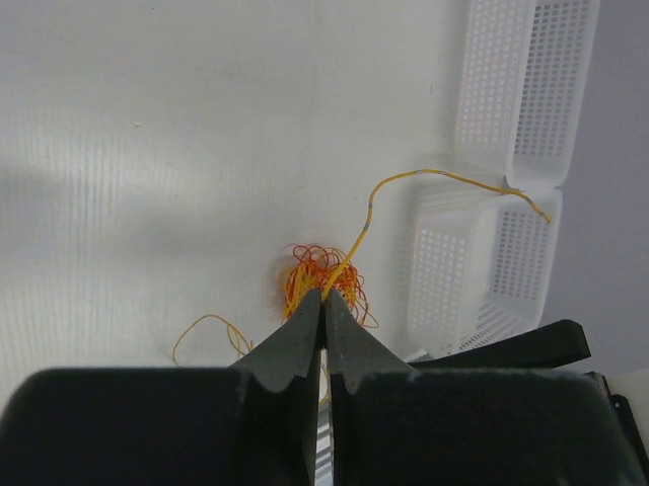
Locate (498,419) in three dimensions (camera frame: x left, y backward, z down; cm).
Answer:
(-1.3, -3.0, 1.3)

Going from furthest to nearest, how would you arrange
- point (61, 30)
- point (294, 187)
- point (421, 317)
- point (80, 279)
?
1. point (421, 317)
2. point (294, 187)
3. point (80, 279)
4. point (61, 30)

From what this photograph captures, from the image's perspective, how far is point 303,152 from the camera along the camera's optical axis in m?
0.402

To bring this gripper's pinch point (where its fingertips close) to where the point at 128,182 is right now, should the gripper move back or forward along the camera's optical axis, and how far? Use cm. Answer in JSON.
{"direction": "forward", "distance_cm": 14.3}

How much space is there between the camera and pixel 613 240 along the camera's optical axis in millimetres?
699

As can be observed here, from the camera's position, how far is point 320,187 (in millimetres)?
429

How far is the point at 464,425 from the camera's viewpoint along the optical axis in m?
0.030

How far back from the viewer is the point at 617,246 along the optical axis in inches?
27.38

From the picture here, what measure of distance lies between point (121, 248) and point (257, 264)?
0.128 meters

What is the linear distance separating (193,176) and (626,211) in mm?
725

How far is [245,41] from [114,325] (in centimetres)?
25.6

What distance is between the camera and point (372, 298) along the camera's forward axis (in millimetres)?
534

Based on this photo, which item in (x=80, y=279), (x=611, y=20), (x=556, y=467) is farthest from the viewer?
(x=611, y=20)

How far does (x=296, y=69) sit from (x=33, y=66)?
211 millimetres

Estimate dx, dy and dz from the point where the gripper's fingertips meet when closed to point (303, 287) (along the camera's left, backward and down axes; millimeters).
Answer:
(22, -263, 22)

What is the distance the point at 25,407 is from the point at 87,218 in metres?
0.289

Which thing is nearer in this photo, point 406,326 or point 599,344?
point 406,326

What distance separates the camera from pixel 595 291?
0.721 m

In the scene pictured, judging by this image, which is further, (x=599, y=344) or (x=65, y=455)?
(x=599, y=344)

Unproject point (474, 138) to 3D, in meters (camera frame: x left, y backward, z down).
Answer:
(-0.211, -0.566, -0.159)

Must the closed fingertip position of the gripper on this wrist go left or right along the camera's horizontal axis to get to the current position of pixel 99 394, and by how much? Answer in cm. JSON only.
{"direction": "left", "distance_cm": 1.6}

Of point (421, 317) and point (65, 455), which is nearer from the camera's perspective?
point (65, 455)

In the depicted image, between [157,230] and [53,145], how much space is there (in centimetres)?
9.0

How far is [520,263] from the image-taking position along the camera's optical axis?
75.1 cm

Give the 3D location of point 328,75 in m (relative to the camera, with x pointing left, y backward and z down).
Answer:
(-0.002, -0.404, -0.178)

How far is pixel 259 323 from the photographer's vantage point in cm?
40.7

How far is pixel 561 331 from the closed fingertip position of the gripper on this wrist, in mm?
156
